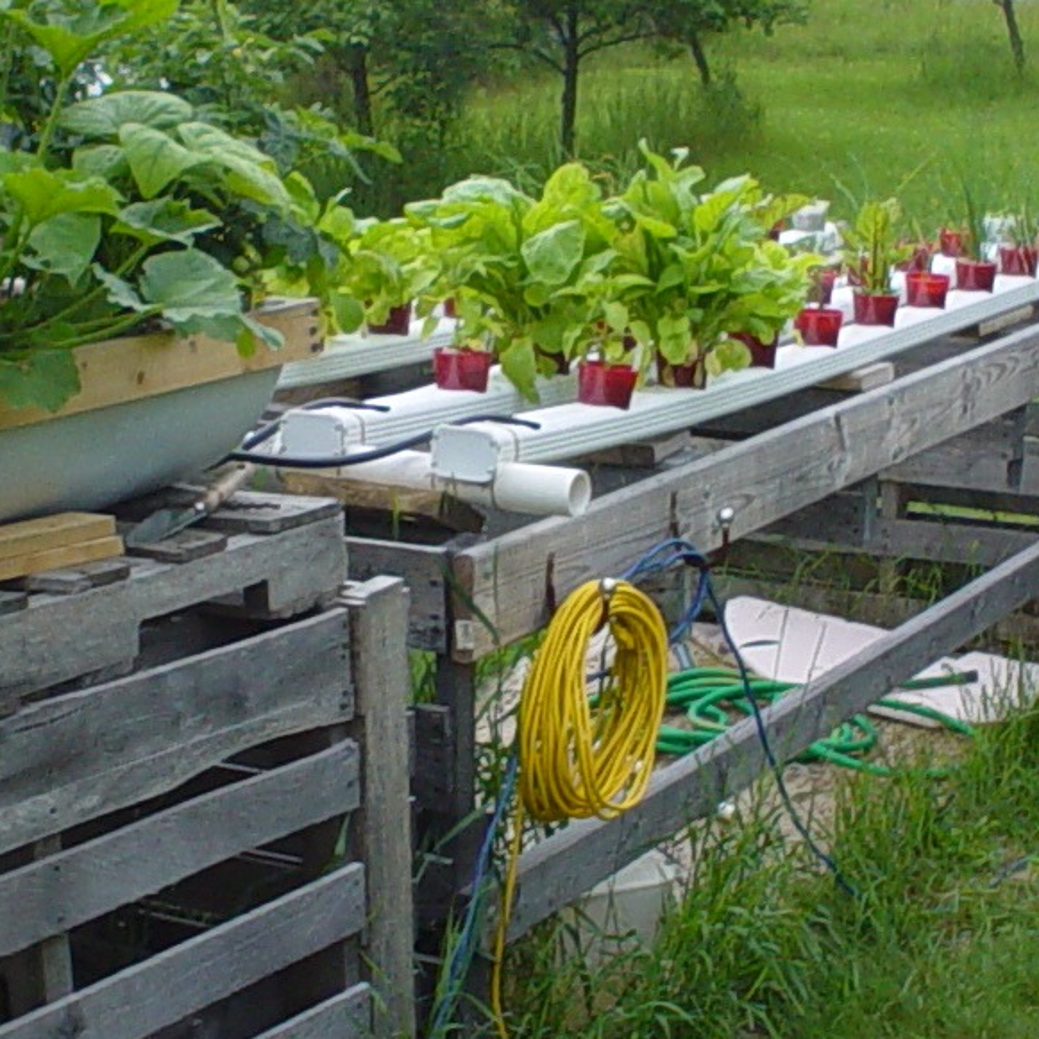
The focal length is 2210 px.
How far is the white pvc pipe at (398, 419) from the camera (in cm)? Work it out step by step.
Endpoints: (242, 446), (520, 405)
Real size: about 42.4 cm
Apparent size = sqrt((520 - 242)^2 + (446 - 405)^2) = 281 px
Distance = focal length * real size / apparent size = 2210 * 42.4 / 281 = 333.5 cm
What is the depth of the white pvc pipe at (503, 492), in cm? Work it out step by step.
Endpoints: (311, 478), (589, 482)
Real size: about 40.0 cm
Apparent size = sqrt((589 - 311)^2 + (482 - 478)^2) = 278 px
Distance = focal length * real size / apparent size = 2210 * 40.0 / 278 = 318.0 cm
